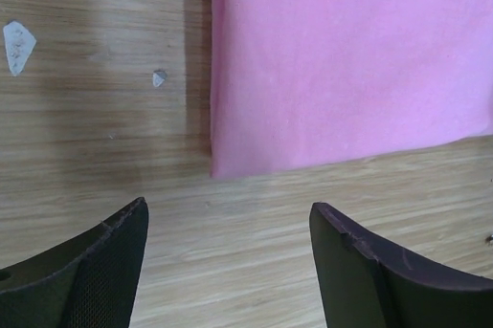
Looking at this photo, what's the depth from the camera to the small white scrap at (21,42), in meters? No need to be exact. 0.12 m from the camera.
